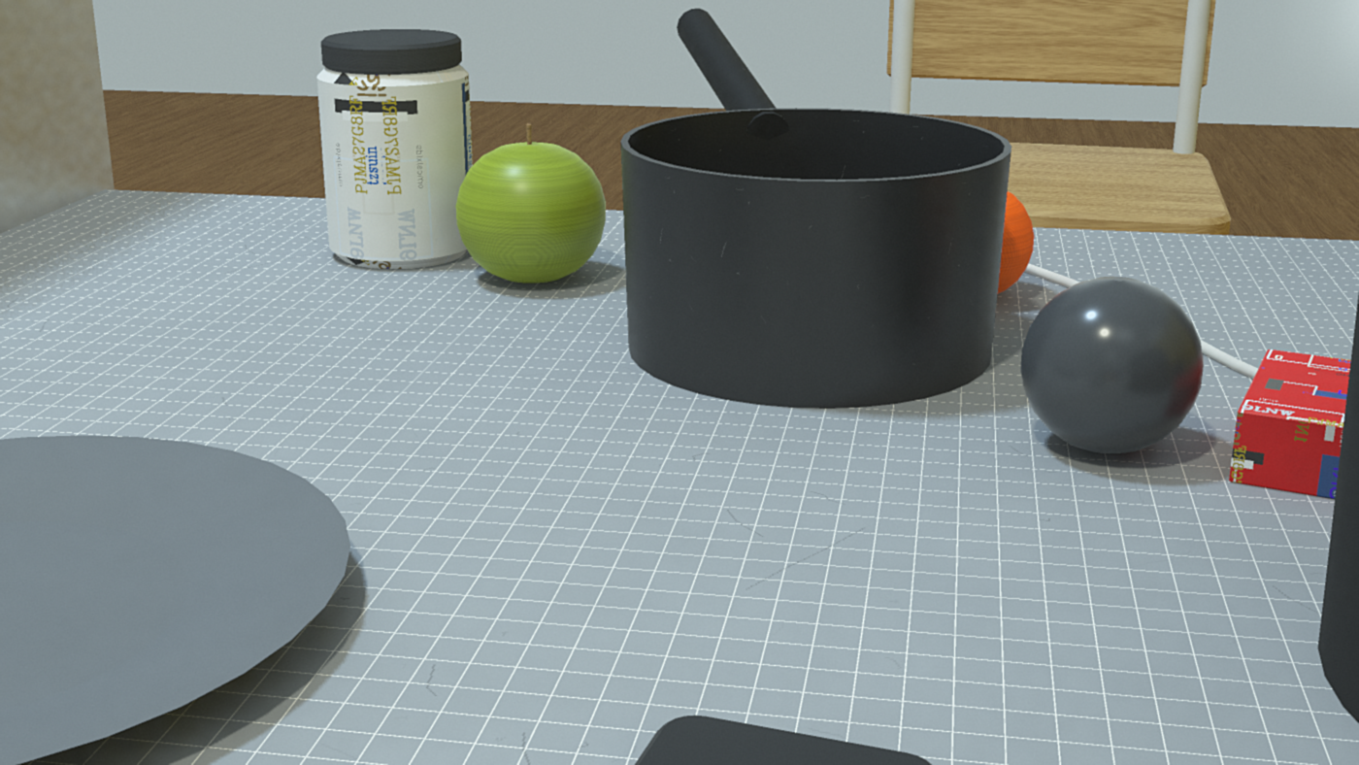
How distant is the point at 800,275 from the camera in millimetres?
643

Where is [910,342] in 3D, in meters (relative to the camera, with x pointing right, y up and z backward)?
(0.094, 0.016, -0.661)

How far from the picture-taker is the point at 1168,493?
1.900 feet

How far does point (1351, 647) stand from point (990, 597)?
0.108 metres

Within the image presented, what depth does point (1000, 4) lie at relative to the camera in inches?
84.61

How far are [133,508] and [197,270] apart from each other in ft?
1.120

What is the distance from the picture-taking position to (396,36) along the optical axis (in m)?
0.863

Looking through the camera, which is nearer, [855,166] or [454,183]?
[855,166]

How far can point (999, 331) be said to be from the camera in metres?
0.763

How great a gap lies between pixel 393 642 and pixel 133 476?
14.5 cm

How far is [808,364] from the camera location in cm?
65.6

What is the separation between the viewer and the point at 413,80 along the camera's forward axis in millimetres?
834

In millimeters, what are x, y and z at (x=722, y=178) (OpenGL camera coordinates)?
(17, 81, -640)

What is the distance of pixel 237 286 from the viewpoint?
0.834m

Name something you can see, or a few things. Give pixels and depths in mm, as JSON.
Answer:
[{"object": "pot", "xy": [809, 249], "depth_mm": 639}]

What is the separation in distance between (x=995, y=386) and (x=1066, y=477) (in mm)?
100

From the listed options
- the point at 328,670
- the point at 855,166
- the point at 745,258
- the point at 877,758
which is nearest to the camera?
the point at 877,758

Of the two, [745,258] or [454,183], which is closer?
[745,258]
